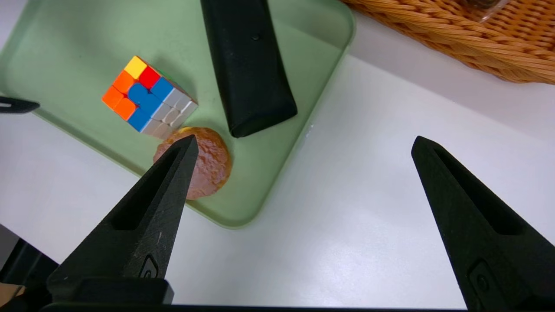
As far as I can tell, the spot at pixel column 142, row 135 is 324 millimeters from the camera.
The image puts the spot at pixel column 114, row 156 at a depth of 327 millimeters.
Of the spot at pixel column 157, row 265 and the spot at pixel column 177, row 297, the one with the larger depth is the spot at pixel column 177, row 297.
Measured from the camera, the spot at pixel column 204, row 73 is 320 millimeters away.
